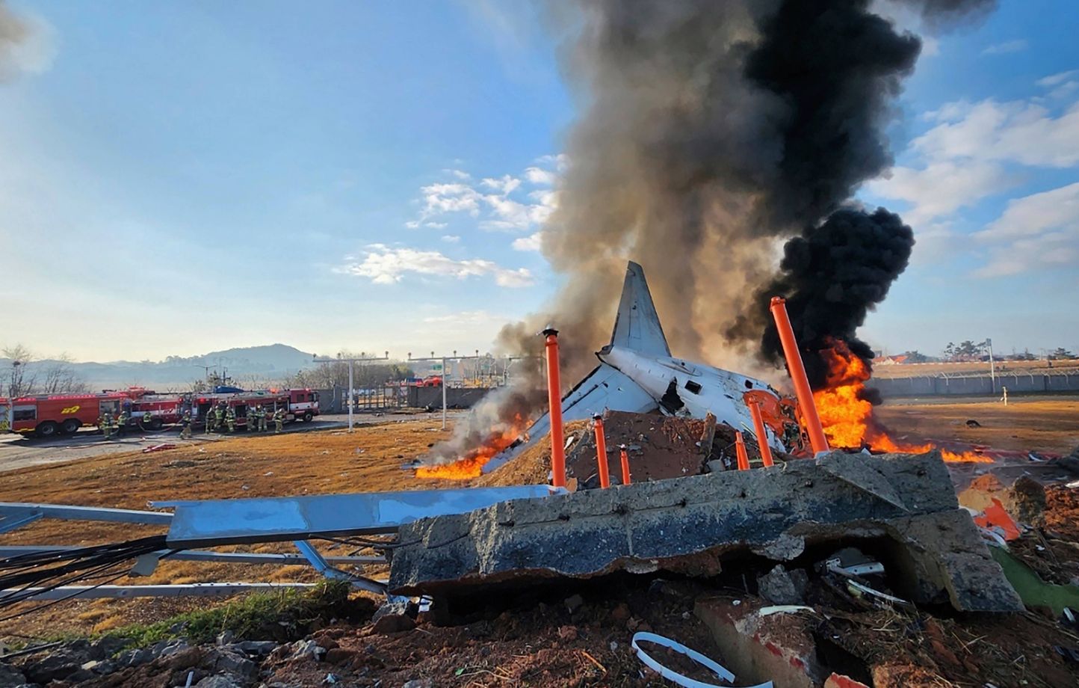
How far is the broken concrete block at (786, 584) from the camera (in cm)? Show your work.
Edges: (757, 583), (808, 583)
Real size ≈ 25.7 cm
Size in pixels = 808 − 757 = 51 px
Focal length ≈ 510 px
Depth = focal length × real size ÷ size in pixels = 510 × 25.7 ÷ 51 = 257.0 cm
